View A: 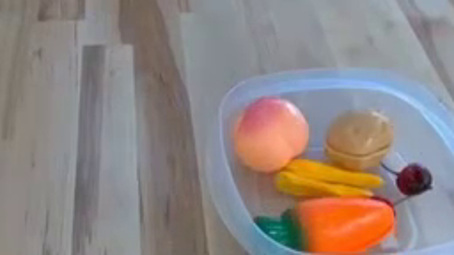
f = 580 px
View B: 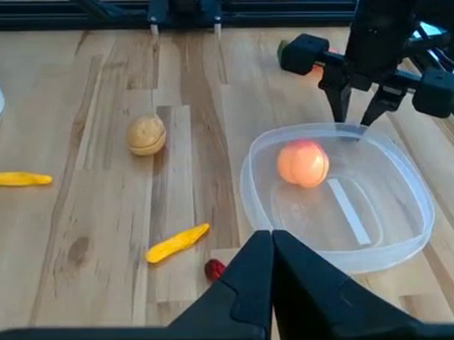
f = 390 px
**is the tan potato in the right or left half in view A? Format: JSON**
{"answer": "right"}

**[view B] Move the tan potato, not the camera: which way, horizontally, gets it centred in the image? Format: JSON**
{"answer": "right"}

